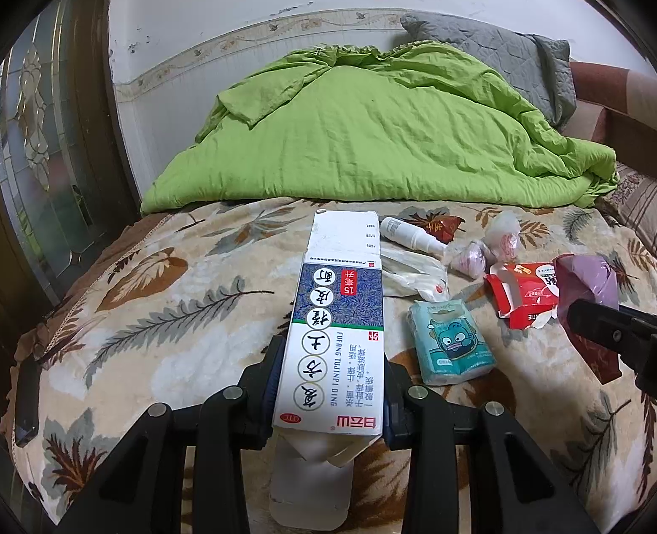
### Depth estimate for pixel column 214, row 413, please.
Roughly 6.4 cm from the viewpoint.

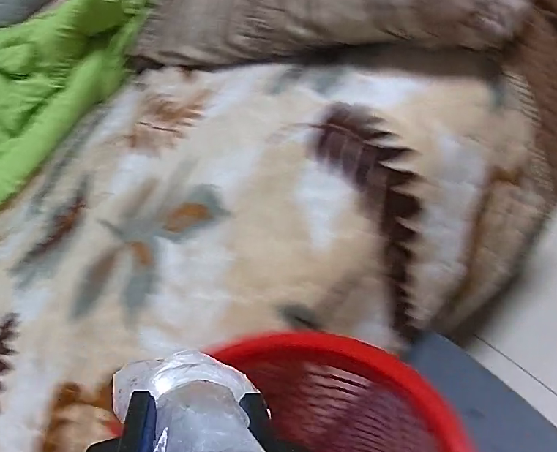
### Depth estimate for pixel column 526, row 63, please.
Roughly 33.9 cm from the viewpoint.

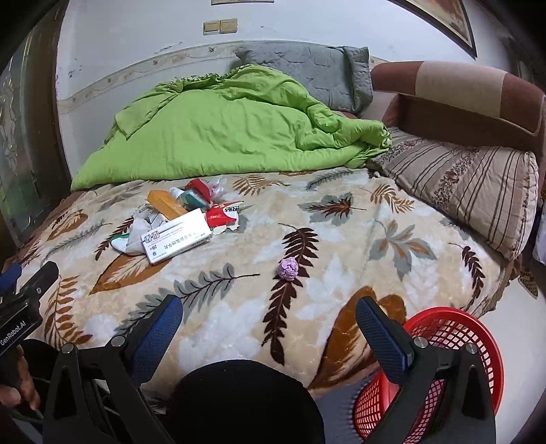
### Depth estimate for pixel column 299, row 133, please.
Roughly 71.1 cm from the viewpoint.

